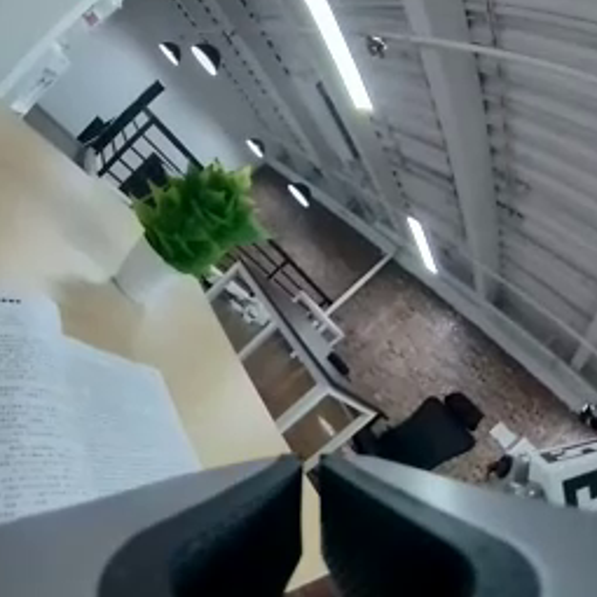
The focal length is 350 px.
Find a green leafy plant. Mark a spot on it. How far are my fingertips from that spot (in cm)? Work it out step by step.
Where the fingertips would meet: pixel (342, 444), depth ≈ 11.0 cm
Green leafy plant: pixel (195, 218), depth ≈ 54.4 cm
Ahead = object depth - fingertip depth = 54.4 - 11.0 = 43.4 cm
Right of the fingertips ≈ -20.5 cm
Down from the fingertips ≈ -15.5 cm
Straight-line distance = sqrt(ahead^2 + right^2 + down^2) = sqrt(43.4^2 + (-20.5)^2 + (-15.5)^2) = 50.4 cm
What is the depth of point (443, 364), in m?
4.309
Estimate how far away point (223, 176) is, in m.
0.519
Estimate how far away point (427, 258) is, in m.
4.434
